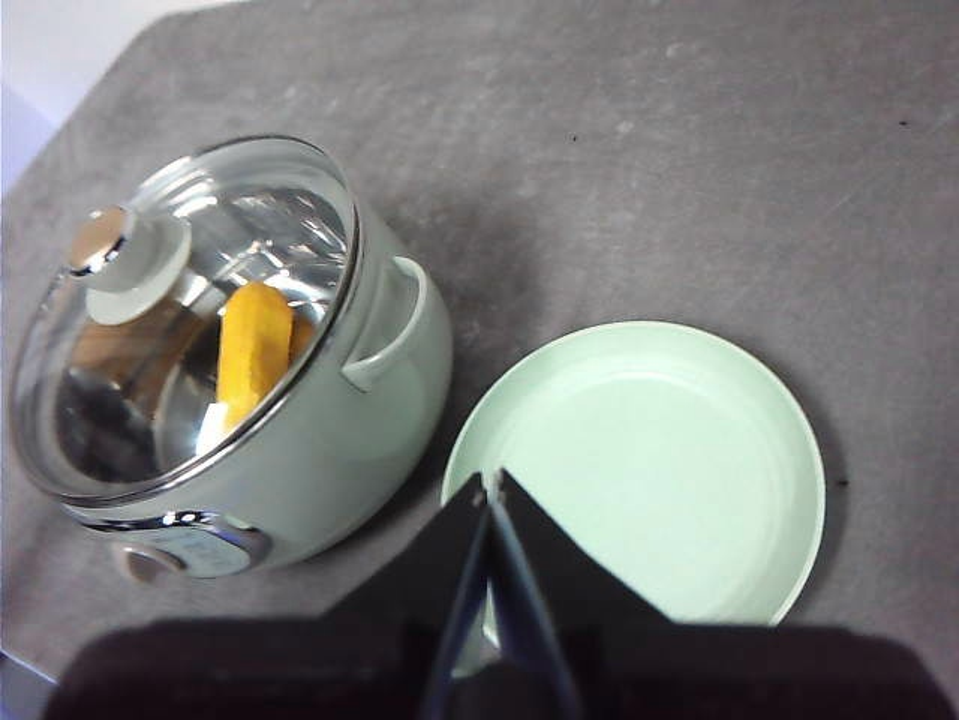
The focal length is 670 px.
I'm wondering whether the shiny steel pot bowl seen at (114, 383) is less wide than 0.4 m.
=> yes
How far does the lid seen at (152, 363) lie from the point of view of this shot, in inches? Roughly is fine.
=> 18 in
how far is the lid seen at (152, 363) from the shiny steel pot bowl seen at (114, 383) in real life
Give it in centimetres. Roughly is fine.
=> 3 cm
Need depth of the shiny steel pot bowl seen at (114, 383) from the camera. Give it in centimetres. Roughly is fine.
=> 43 cm
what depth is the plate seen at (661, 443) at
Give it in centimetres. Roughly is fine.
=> 38 cm
